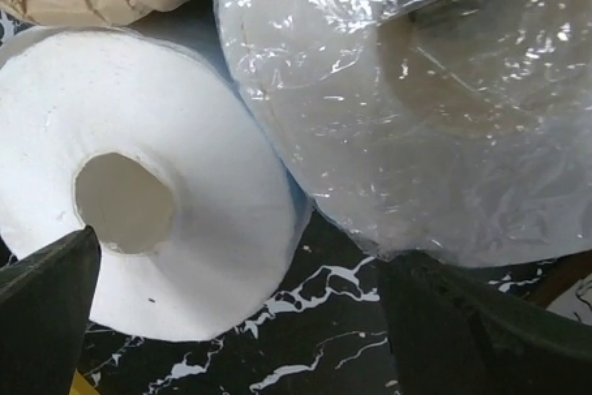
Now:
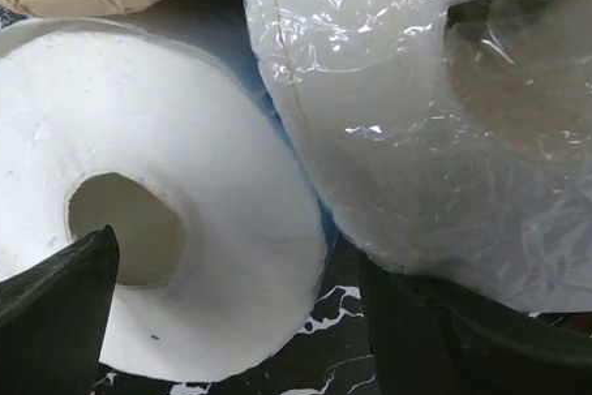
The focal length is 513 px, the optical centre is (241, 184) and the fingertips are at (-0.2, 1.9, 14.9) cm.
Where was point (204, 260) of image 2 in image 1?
[192, 227]
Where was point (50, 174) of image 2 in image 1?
[59, 155]
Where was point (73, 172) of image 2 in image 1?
[79, 153]
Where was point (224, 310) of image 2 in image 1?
[212, 273]
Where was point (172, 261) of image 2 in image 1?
[164, 230]
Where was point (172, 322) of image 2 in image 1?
[166, 286]
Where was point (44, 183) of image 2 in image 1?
[54, 163]
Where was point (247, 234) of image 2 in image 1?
[229, 203]
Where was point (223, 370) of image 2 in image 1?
[211, 329]
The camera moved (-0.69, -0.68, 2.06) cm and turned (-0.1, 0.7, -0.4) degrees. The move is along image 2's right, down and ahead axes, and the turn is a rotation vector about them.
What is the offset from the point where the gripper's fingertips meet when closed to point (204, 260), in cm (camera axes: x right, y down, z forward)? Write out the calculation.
Match in image 1: (192, 227)
Lens distortion: small
Corrected for the turn = (192, 227) rotated by (0.1, -0.7, 0.4) degrees = (185, 226)
Parallax in y = 226 - 260 = -34 px
Pixels from centre = 226 - 184 = 42 px
Depth = (focal length * move down - pixels from centre * move ahead) / parallax = (513 * (-0.68) - 42 * 2.06) / (-34) = (-348.84 - 86.52) / (-34) = -435.36 / (-34) = 12.8 cm
Right of the camera = (x - centre x) * depth / focal length = (204 - 241) * 12.8 / 513 = -0.9 cm
Down from the camera = (y - centre y) * depth / focal length = (260 - 184) * 12.8 / 513 = 1.9 cm
From the fingertips = (right, down, depth) - fingertips = (-0.9, 1.9, 12.8) - (-0.2, 1.9, 14.9) = (-0.7, 0.0, -2.1) cm
If I closed now, would that point be between the fingertips? maybe
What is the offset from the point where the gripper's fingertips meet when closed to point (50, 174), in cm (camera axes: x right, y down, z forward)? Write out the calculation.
Match in image 1: (59, 155)
Lens distortion: small
Corrected for the turn = (59, 155) rotated by (0.1, -0.7, 0.4) degrees = (52, 153)
Parallax in y = 153 - 174 = -21 px
Pixels from centre = 153 - 184 = -31 px
Depth = (focal length * move down - pixels from centre * move ahead) / parallax = (513 * (-0.68) - (-31) * 2.06) / (-21) = (-348.84 - (-63.86)) / (-21) = -284.98 / (-21) = 13.6 cm
Right of the camera = (x - centre x) * depth / focal length = (50 - 241) * 13.6 / 513 = -5.1 cm
Down from the camera = (y - centre y) * depth / focal length = (174 - 184) * 13.6 / 513 = -0.3 cm
From the fingertips = (right, down, depth) - fingertips = (-5.1, -0.3, 13.6) - (-0.2, 1.9, 14.9) = (-4.9, -2.2, -1.3) cm
If I closed now, would that point be between the fingertips? no
